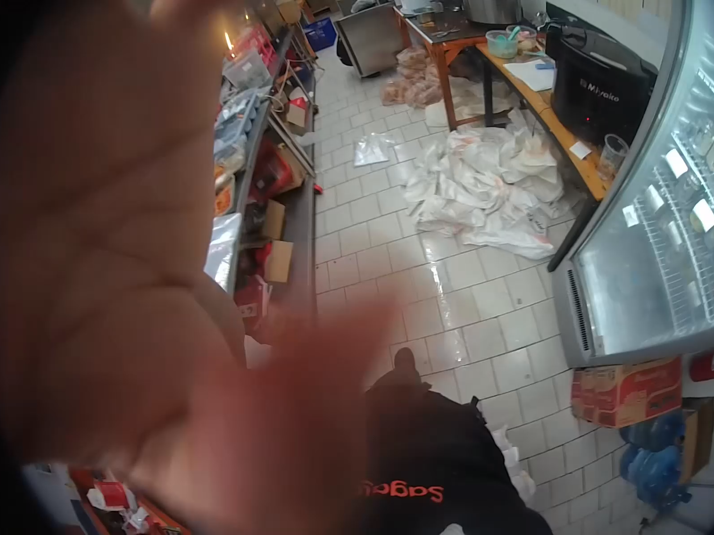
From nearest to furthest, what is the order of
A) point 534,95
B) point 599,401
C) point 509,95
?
point 599,401 → point 534,95 → point 509,95

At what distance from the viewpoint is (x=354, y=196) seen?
1.991 meters

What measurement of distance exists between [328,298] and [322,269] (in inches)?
9.31

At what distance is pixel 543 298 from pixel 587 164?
81.6cm

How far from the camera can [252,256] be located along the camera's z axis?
1.487 metres

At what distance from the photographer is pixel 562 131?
72.8 centimetres

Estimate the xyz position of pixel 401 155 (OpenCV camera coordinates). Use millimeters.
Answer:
(323, -852, 1947)

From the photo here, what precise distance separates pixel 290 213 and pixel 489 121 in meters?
1.637

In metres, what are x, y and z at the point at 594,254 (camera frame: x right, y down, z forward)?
(0.985, -0.048, 0.829)

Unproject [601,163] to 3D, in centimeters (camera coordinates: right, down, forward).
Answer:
(79.5, -34.8, 58.4)

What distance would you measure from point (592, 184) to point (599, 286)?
18.88 inches

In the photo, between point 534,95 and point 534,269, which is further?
point 534,269

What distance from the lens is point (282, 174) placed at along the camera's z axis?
69.79 inches

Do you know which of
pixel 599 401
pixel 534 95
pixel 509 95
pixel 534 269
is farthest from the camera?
pixel 509 95

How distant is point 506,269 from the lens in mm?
1371

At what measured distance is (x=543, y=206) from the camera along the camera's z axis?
4.447ft

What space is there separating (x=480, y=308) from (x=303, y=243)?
117.0 cm

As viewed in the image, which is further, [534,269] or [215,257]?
[534,269]

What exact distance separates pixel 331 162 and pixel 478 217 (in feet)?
4.341

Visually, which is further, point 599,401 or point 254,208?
point 254,208

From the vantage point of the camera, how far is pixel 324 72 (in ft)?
9.853

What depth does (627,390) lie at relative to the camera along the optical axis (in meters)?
0.512

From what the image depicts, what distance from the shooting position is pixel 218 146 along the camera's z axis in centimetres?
119.9
